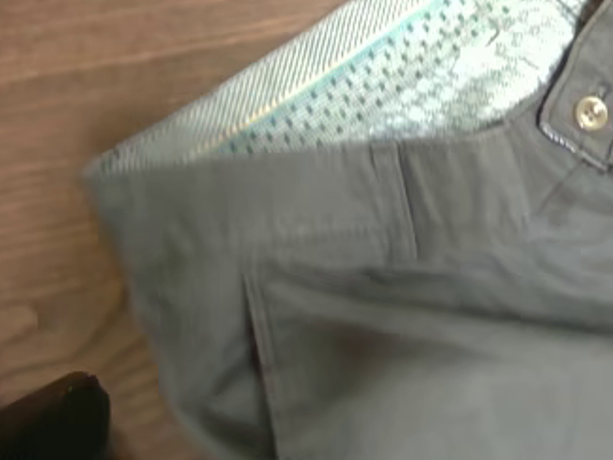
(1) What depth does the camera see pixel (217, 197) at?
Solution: 26.4 centimetres
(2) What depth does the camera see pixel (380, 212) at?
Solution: 26.2 centimetres
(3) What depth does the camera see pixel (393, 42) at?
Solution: 25.8 centimetres
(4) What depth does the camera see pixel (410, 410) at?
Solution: 26.8 centimetres
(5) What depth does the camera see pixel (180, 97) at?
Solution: 26.2 centimetres
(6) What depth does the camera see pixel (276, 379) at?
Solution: 26.8 centimetres
